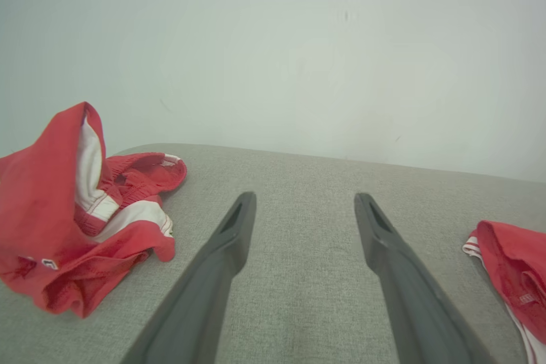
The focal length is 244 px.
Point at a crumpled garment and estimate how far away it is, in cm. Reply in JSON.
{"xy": [38, 202], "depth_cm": 16.1}
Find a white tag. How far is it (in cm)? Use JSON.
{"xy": [49, 263], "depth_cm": 16.4}
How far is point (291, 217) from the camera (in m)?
0.282
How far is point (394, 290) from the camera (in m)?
0.069
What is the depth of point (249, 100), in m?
0.577
